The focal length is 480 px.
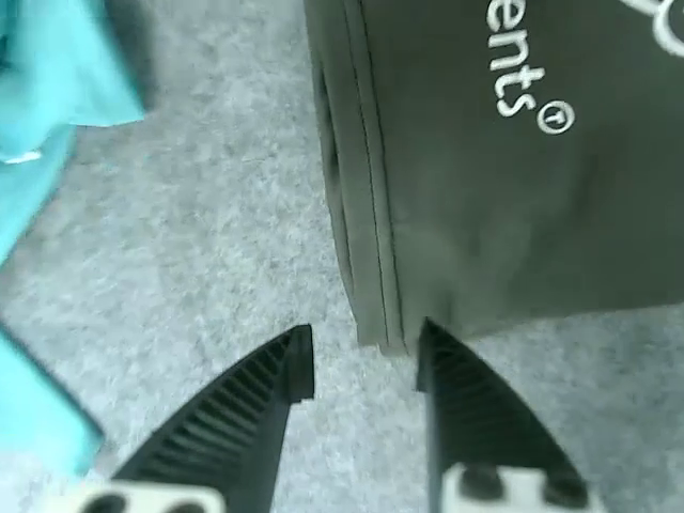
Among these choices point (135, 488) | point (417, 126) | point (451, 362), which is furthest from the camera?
point (417, 126)

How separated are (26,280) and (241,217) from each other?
0.090 metres

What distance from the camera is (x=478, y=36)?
0.483 feet

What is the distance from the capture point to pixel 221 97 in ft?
0.527

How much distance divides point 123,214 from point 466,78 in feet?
0.420

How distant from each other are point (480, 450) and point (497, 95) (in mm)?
112

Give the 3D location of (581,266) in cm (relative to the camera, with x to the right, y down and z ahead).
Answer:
(8.8, 0.5, 17.2)

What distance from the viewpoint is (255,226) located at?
180 millimetres

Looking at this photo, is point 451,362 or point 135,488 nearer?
point 135,488

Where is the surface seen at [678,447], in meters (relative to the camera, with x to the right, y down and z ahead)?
(0.142, 0.080, 0.199)

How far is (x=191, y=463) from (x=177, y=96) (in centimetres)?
11.7

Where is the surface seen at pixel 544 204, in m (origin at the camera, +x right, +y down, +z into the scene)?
(0.070, -0.016, 0.161)

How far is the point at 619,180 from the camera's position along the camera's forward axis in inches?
6.33

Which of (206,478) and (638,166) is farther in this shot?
(638,166)

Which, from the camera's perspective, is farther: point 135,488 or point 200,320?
point 200,320

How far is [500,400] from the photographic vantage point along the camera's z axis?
9.8cm

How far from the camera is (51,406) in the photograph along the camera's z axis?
0.206m

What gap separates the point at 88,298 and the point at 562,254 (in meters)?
0.179

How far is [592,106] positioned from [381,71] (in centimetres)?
6.8

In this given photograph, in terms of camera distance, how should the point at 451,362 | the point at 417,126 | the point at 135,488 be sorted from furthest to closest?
the point at 417,126 → the point at 451,362 → the point at 135,488

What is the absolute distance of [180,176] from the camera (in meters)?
0.170

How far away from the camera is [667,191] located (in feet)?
0.529

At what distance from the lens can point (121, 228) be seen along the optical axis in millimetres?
178
